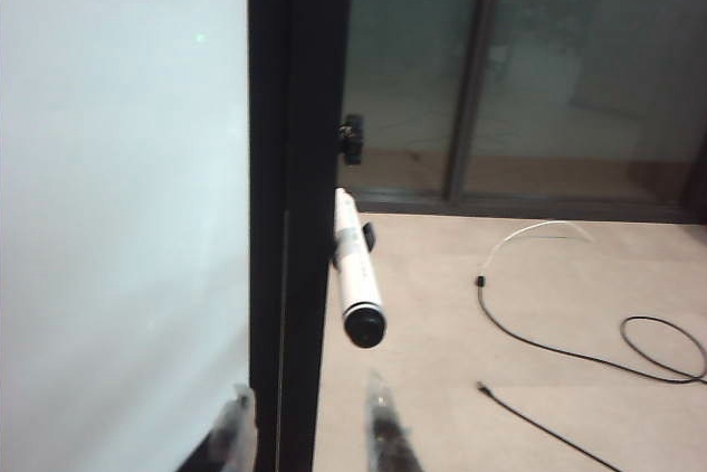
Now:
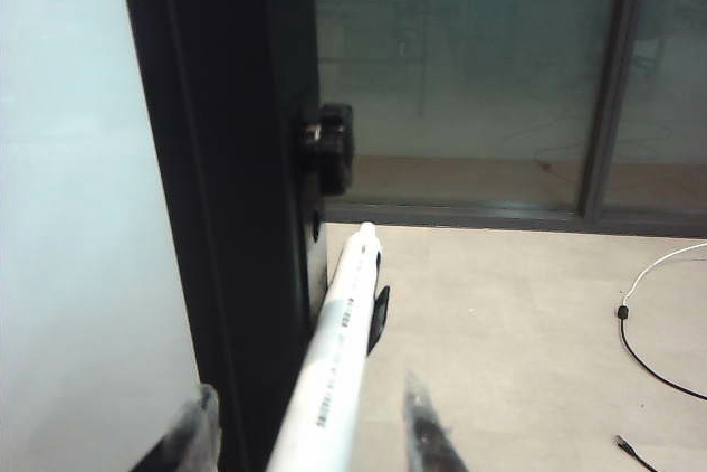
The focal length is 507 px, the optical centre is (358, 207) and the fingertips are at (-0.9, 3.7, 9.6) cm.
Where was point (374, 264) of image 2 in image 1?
[355, 211]
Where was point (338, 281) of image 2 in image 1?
[342, 218]
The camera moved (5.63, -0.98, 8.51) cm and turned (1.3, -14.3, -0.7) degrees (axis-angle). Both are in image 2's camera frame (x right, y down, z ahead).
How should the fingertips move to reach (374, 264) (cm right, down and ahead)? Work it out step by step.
Match in image 1: (355, 211)
Lens distortion: small
Without the rotation = (355, 211) rotated by (-1.3, 14.3, 0.7) degrees = (484, 224)
Disparity in x = 484 − 374 = 110 px
Pixels from centre = 484 − 358 = 126 px
Depth = (focal length × move right − pixels from centre × move ahead) ÷ disparity = (507 × 5.63 − 126 × 8.51) ÷ 110 = (2854.41 − 1072.26) ÷ 110 = 1782.15 ÷ 110 = 16.2 cm
Right of the camera = (x − centre x) × depth ÷ focal length = (374 − 358) × 16.2 ÷ 507 = 0.5 cm
Down from the camera = (y − centre y) × depth ÷ focal length = (264 − 207) × 16.2 ÷ 507 = 1.8 cm
From the fingertips = (right, down, depth) − fingertips = (0.5, 1.8, 16.2) − (-0.9, 3.7, 9.6) = (1.4, -1.9, 6.6) cm
If I closed now, would that point be between the fingertips? no
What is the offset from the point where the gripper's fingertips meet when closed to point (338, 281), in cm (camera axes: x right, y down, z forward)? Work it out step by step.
Match in image 1: (342, 218)
Lens distortion: small
Without the rotation = (342, 218) rotated by (-1.3, 14.3, 0.7) degrees = (470, 231)
Disparity in x = 470 − 338 = 132 px
Pixels from centre = 470 − 358 = 112 px
Depth = (focal length × move right − pixels from centre × move ahead) ÷ disparity = (507 × 5.63 − 112 × 8.51) ÷ 132 = (2854.41 − 953.12) ÷ 132 = 1901.29 ÷ 132 = 14.4 cm
Right of the camera = (x − centre x) × depth ÷ focal length = (338 − 358) × 14.4 ÷ 507 = -0.6 cm
Down from the camera = (y − centre y) × depth ÷ focal length = (281 − 207) × 14.4 ÷ 507 = 2.1 cm
From the fingertips = (right, down, depth) − fingertips = (-0.6, 2.1, 14.4) − (-0.9, 3.7, 9.6) = (0.3, -1.6, 4.8) cm
If I closed now, would that point be between the fingertips? no
